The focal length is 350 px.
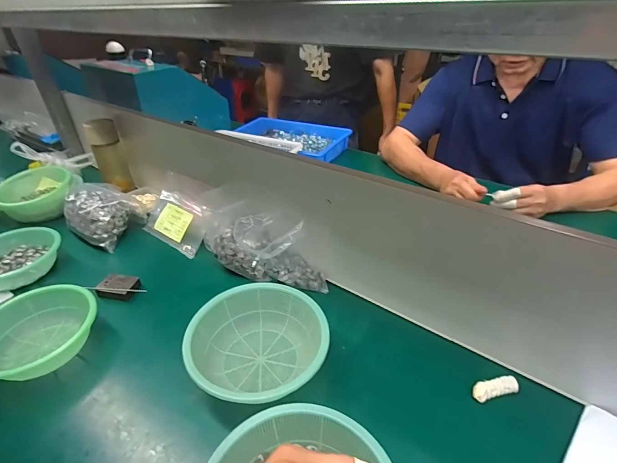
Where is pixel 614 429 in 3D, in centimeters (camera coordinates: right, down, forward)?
(35.0, 22.7, 41.0)

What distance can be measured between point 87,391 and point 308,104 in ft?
3.500

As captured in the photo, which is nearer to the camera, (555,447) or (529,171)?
(555,447)

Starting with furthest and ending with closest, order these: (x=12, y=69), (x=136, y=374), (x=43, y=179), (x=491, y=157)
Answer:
(x=12, y=69) > (x=491, y=157) > (x=43, y=179) > (x=136, y=374)

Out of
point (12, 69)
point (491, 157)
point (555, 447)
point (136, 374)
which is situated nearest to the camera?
point (555, 447)

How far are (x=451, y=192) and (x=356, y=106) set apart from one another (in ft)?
2.039

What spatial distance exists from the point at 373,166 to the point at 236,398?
0.879 metres

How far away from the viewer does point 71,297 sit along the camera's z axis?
577 mm

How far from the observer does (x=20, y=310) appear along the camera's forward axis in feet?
1.782

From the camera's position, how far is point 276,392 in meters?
0.405

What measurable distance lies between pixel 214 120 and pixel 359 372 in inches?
39.51

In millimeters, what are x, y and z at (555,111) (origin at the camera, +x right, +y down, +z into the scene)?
(626, -305, 906)

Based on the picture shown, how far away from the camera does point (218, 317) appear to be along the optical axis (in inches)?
20.81

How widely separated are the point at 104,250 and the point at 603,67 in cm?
120.5

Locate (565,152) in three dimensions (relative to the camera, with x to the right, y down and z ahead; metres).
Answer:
(0.659, -0.201, 0.916)

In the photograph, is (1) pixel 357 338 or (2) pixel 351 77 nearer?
(1) pixel 357 338

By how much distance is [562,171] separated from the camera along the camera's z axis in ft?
3.056

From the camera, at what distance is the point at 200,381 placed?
1.314 feet

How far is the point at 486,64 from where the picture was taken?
931mm

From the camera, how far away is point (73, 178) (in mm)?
859

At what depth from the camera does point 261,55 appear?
1.183 meters

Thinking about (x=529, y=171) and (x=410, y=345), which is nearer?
(x=410, y=345)

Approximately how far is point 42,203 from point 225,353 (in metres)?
0.647
